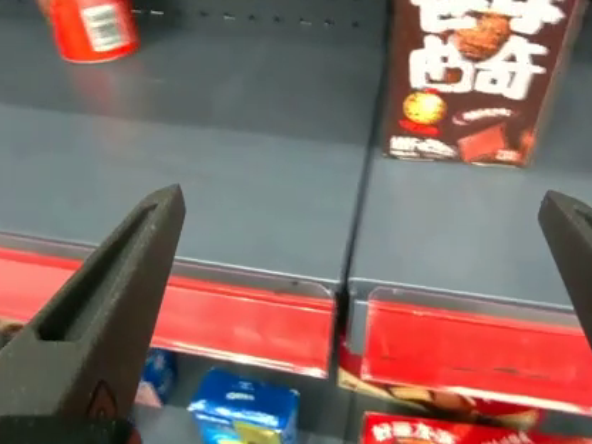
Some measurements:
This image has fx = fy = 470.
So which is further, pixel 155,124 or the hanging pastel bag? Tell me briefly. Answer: I can't spot any hanging pastel bag.
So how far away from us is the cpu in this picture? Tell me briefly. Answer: I can't see the cpu here.
